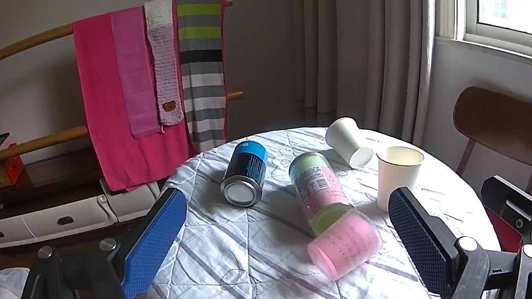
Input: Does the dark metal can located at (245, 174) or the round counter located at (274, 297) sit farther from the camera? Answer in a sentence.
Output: Of the dark metal can located at (245, 174) and the round counter located at (274, 297), the one sitting further away is the dark metal can.
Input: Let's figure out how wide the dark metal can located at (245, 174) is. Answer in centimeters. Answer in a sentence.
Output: In reality, the dark metal can located at (245, 174) is 6.2 centimeters wide.
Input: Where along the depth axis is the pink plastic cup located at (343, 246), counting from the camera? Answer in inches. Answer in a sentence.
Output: The estimated depth of the pink plastic cup located at (343, 246) from the camera is 9.5 inches.
